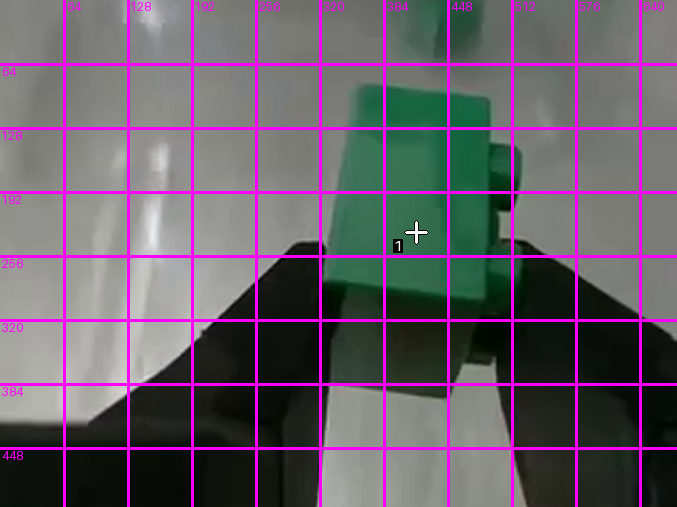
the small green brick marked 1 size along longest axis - 4 cm
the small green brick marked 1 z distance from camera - 9 cm
